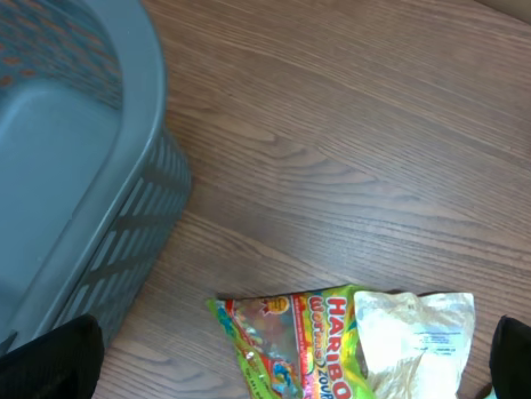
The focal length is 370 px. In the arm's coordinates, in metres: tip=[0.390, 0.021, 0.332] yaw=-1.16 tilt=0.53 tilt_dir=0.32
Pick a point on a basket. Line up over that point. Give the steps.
Basket: at (58, 172)
Where the gripper would land: (277, 258)
Offset right in the image ≈ -0.252 m
Offset up in the image ≈ 0.097 m
Image right, in the arm's axes = (cos(yaw), sin(yaw)) = (cos(-1.16), sin(-1.16)) = (0.399, -0.917)
Image up, in the arm's axes = (-sin(yaw), cos(yaw)) = (0.917, 0.399)
Move = offset right × image right + offset up × image up = -0.252 × (0.399, -0.917) + 0.097 × (0.917, 0.399) = (-0.012, 0.270) m
Goal = tip + move = (0.390, 0.021) + (-0.012, 0.270) = (0.378, 0.291) m
Length of the move = √((-0.012)² + 0.270²) = 0.270 m
Lined up before moving (within 0.02 m)? 0.270 ≥ 0.02, so no
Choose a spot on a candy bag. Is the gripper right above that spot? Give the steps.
Candy bag: at (292, 330)
Where the gripper would land: (277, 258)
Offset right in the image ≈ 0.018 m
Offset up in the image ≈ -0.074 m
Image right, in the arm's axes = (cos(yaw), sin(yaw)) = (cos(-1.16), sin(-1.16)) = (0.399, -0.917)
Image up, in the arm's axes = (-sin(yaw), cos(yaw)) = (0.917, 0.399)
Move = offset right × image right + offset up × image up = 0.018 × (0.399, -0.917) + (-0.074) × (0.917, 0.399) = (-0.061, -0.046) m
Goal = tip + move = (0.390, 0.021) + (-0.061, -0.046) = (0.329, -0.025) m
Length of the move = √((-0.061)² + (-0.046)²) = 0.076 m
Lined up (within 0.02 m)? 0.076 ≥ 0.02, so no
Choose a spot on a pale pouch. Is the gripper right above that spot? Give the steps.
Pale pouch: at (417, 329)
Where the gripper would land: (277, 258)
Offset right in the image ≈ 0.146 m
Offset up in the image ≈ -0.069 m
Image right, in the arm's axes = (cos(yaw), sin(yaw)) = (cos(-1.16), sin(-1.16)) = (0.399, -0.917)
Image up, in the arm's axes = (-sin(yaw), cos(yaw)) = (0.917, 0.399)
Move = offset right × image right + offset up × image up = 0.146 × (0.399, -0.917) + (-0.069) × (0.917, 0.399) = (-0.005, -0.161) m
Goal = tip + move = (0.390, 0.021) + (-0.005, -0.161) = (0.385, -0.140) m
Length of the move = √((-0.005)² + (-0.161)²) = 0.161 m
Lined up (within 0.02 m)? 0.161 ≥ 0.02, so no
